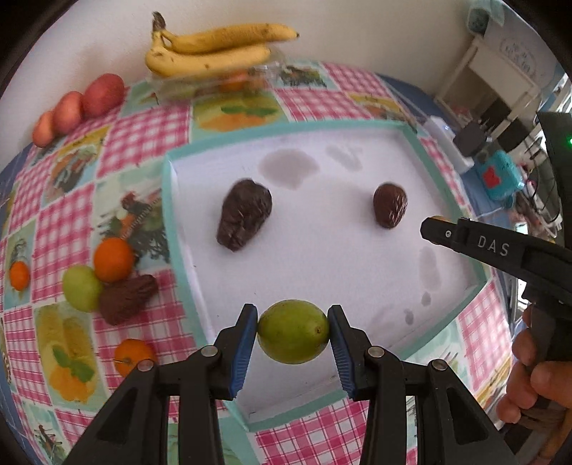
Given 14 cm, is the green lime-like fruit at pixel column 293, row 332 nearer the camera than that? Yes
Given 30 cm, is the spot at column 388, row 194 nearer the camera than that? Yes
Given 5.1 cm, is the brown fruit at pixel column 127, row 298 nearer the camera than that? No
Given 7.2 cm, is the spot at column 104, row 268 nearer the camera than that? No
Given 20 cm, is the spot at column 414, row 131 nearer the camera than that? No
